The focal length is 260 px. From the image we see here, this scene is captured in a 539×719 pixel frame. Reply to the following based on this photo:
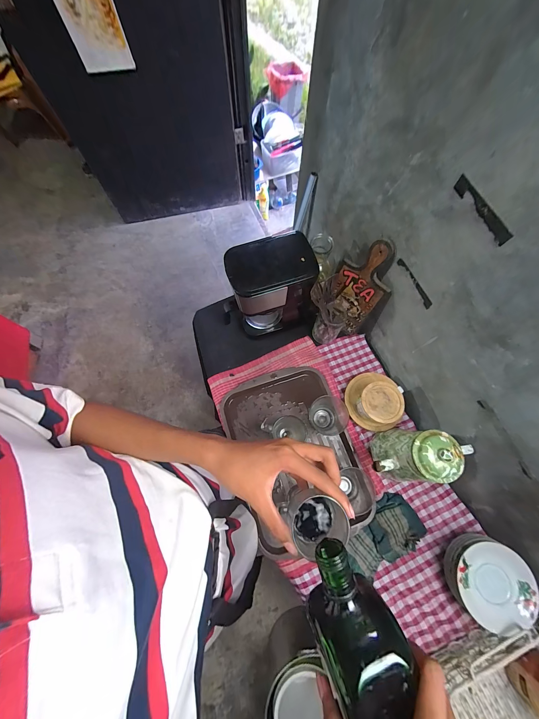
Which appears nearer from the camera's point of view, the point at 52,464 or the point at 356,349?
the point at 52,464

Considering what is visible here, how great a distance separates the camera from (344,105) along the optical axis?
572mm

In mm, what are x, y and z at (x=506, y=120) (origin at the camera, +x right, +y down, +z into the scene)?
(295, -298, 324)

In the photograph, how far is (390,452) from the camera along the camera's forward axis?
1.890 feet

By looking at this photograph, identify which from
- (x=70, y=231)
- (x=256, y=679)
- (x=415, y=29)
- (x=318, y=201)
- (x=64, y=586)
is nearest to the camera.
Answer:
(x=64, y=586)

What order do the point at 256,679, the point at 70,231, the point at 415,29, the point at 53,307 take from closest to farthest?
the point at 415,29 → the point at 256,679 → the point at 53,307 → the point at 70,231

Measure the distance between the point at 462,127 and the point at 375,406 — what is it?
0.51 metres

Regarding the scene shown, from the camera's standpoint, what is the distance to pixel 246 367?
0.76 metres

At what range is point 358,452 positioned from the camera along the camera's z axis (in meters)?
0.69

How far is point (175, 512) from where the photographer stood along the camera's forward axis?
0.961 feet

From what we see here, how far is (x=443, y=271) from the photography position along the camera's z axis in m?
0.48

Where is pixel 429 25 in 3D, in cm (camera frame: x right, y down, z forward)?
(22.5, -47.2, 36.7)

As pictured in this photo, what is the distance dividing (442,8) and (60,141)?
2.52 metres

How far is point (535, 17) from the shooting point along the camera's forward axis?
27.2 centimetres

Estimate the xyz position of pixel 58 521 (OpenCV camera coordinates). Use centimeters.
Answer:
(-14.8, 11.4, 18.2)

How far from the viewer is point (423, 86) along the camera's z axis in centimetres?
40.2

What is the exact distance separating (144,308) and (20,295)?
76.3 centimetres

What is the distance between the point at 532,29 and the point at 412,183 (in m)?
0.21

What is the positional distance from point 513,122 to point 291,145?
89.34 inches

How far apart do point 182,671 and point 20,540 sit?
19.5cm

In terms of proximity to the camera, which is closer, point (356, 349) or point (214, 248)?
point (356, 349)

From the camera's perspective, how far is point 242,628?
45.59 inches
